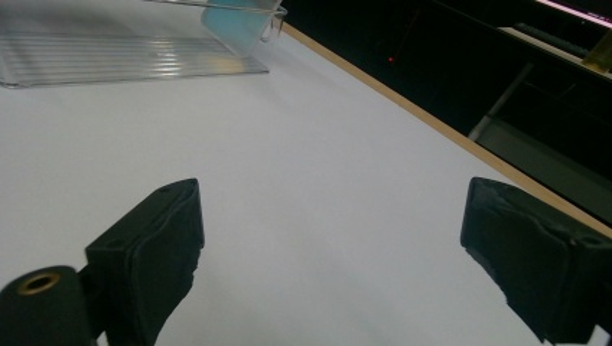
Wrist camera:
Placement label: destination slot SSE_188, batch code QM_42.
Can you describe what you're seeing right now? I see a mostly empty white tabletop between my two dark gripper fingers, with clear plastic items at the far left and a dark area beyond the table's edge.
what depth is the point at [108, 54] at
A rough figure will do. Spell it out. thirty centimetres
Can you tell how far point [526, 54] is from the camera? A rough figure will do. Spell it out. ninety centimetres
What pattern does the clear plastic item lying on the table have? Parallel ridges or lines
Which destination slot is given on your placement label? SSE_188
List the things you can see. Two dark gripper fingers, a white table with a tan edge, clear ridged plastic, a light blue piece by it, and a dark background with a small red light.
